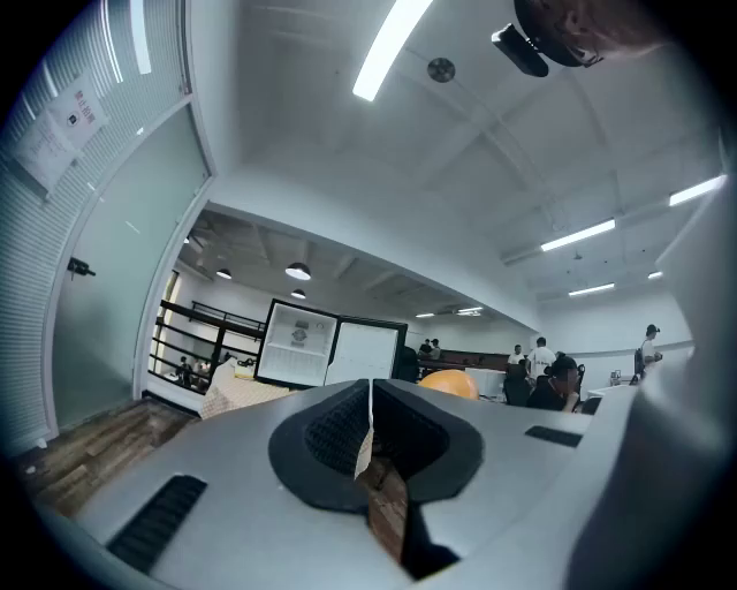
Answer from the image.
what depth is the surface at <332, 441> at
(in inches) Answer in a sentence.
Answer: The estimated depth of the surface at <332, 441> from the camera is 2.6 in.
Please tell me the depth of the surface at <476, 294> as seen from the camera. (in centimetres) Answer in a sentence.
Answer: The surface at <476, 294> sits 297.3 cm from the camera.
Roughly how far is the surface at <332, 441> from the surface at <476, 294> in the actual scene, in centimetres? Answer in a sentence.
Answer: The straight-line distance between the surface at <332, 441> and the surface at <476, 294> is 353.5 cm.
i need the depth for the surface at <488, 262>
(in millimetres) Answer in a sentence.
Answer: From where the picture was taken, the surface at <488, 262> is about 3335 mm away.
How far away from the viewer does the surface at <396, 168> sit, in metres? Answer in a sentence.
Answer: In this image, the depth of the surface at <396, 168> is roughly 2.453 m.
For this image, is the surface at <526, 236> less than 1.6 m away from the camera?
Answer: No.
